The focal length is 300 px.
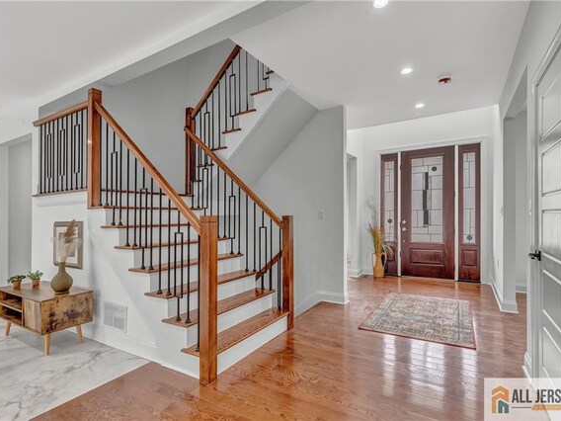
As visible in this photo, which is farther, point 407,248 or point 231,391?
point 407,248

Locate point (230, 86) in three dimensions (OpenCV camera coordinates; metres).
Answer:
(-0.71, -1.79, 4.41)

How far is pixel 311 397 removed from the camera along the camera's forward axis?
200cm

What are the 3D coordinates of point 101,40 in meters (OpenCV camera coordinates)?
(-1.59, -1.52, 2.78)

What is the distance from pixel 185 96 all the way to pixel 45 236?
3096 mm

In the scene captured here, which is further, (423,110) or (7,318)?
(423,110)

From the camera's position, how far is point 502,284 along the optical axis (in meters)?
3.61

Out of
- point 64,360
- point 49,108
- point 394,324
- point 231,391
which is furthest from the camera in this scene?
point 49,108

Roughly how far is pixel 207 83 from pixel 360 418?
5201mm

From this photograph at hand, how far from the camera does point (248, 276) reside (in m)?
3.34

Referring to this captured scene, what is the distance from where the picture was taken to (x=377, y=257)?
5.79 m

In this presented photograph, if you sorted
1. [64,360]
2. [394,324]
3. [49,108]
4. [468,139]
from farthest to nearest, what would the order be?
[468,139] → [49,108] → [394,324] → [64,360]

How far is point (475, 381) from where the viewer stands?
6.94 feet

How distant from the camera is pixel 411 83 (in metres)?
3.39

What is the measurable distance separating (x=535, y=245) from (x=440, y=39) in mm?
1826

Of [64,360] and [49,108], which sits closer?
[64,360]

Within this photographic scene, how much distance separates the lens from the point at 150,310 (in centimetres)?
258

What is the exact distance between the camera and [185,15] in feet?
7.89

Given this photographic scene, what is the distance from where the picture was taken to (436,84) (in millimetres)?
3395

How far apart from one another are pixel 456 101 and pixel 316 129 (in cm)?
188

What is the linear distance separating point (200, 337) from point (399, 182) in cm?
489

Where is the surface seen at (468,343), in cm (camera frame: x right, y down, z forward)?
(175, 123, 272)

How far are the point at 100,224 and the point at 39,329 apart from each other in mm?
1001
